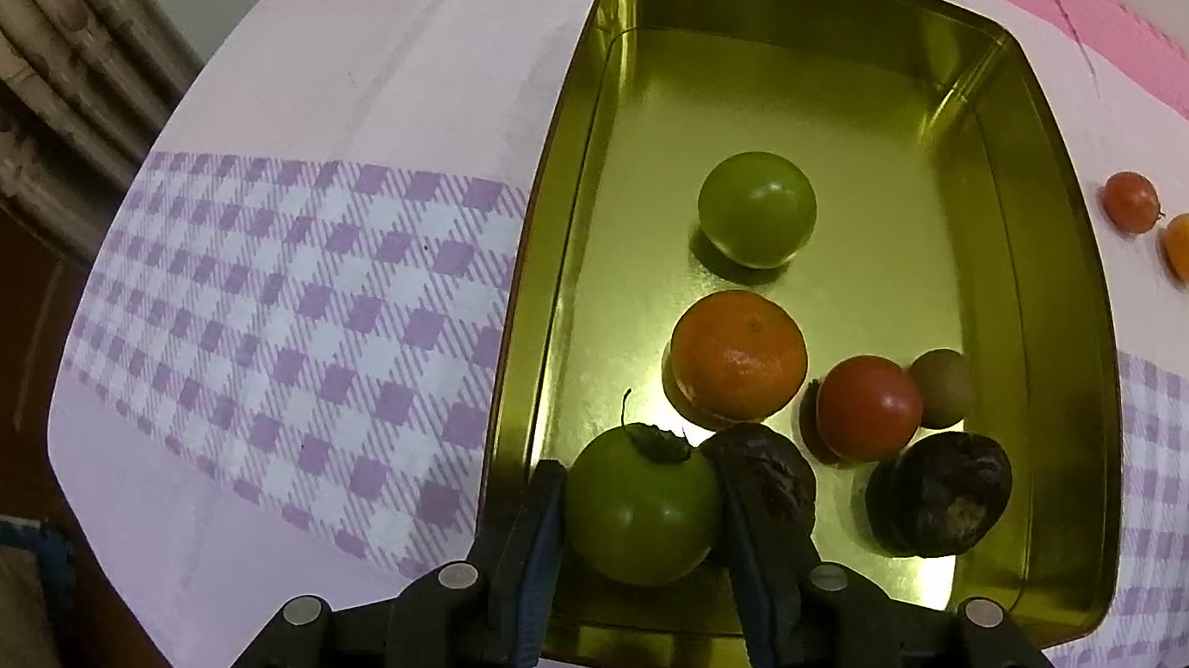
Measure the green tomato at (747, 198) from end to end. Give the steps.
True span ≈ 3.5 cm
Endpoints: (715, 166), (799, 250)
Apparent span = √((799 - 715)² + (250 - 166)²) = 119 px
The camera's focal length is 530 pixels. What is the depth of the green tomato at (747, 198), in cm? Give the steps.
Depth = focal length · true span / apparent span = 530 · 3.5 / 119 = 15.6 cm
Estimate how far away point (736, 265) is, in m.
0.173
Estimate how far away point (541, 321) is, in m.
0.140
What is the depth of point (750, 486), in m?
0.102
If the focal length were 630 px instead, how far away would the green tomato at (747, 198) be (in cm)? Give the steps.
Depth = focal length · true span / apparent span = 630 · 3.5 / 119 = 18.5 cm
